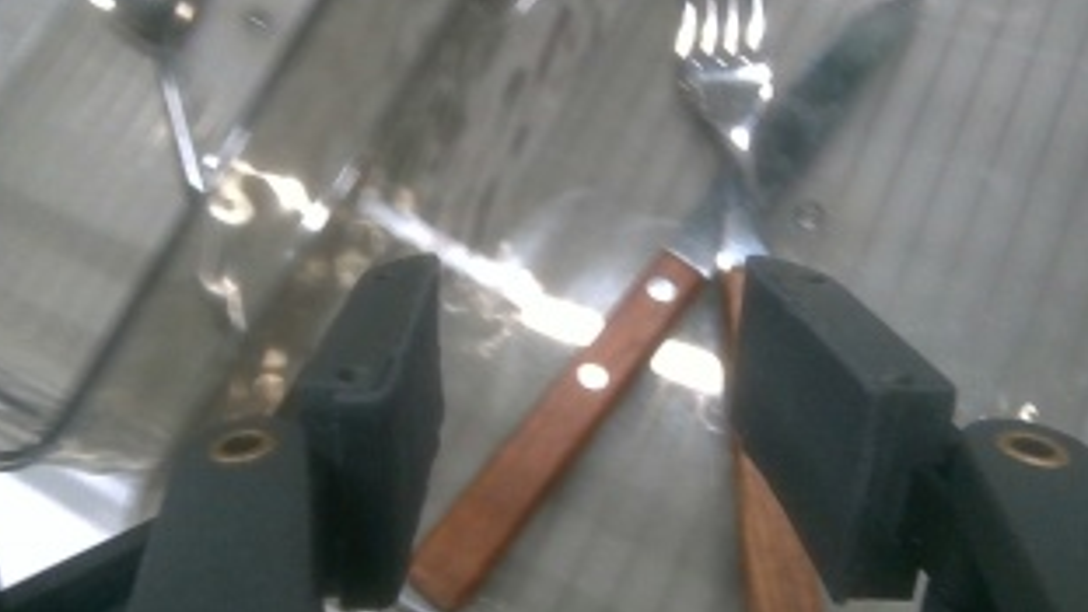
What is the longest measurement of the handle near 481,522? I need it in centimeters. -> Probably 9.9 cm.
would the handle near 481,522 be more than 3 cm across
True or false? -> False.
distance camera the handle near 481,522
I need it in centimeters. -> Roughly 17.2 cm from the viewpoint.
